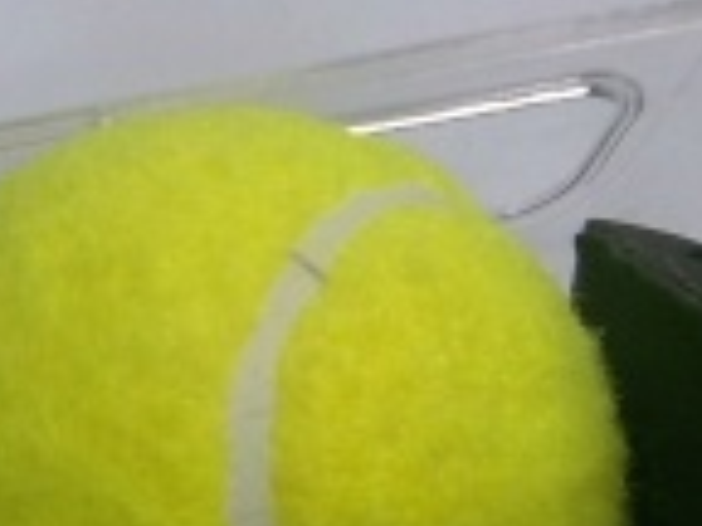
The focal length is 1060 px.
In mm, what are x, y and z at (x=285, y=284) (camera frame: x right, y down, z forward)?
(-4, 1, 64)

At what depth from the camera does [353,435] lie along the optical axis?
0.204ft

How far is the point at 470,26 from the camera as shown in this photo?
22.9 centimetres

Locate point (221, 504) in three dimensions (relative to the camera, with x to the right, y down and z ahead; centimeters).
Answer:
(-0.7, 1.4, 5.9)

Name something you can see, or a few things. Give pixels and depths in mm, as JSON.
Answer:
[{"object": "yellow tennis ball", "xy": [241, 499], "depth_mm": 59}]

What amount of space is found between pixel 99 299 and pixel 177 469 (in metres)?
0.01

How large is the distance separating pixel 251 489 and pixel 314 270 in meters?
0.01

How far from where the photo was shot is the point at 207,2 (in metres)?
0.22

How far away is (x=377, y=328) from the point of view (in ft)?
0.21

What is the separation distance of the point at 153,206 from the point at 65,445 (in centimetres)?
1.6

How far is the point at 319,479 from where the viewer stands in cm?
6.1

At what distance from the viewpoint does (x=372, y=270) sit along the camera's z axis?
0.07m

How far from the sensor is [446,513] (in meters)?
0.07

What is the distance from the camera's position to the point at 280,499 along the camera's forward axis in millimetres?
60
